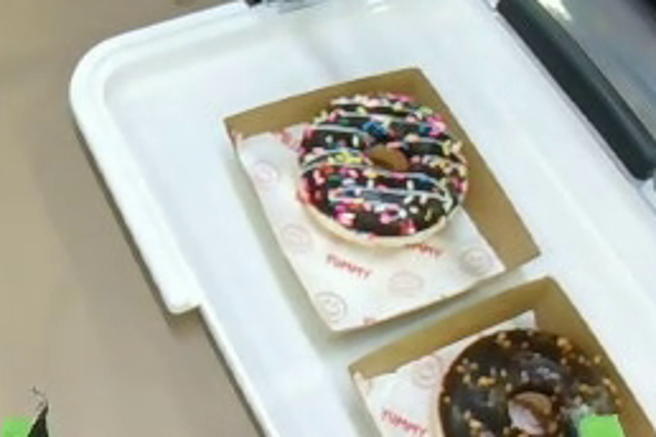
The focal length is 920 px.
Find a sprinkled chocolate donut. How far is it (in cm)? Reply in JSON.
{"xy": [380, 161], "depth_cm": 49.5}
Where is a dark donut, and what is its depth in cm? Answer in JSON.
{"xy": [560, 379], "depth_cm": 44.0}
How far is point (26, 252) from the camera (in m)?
0.484
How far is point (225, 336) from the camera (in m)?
0.447
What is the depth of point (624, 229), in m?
0.532
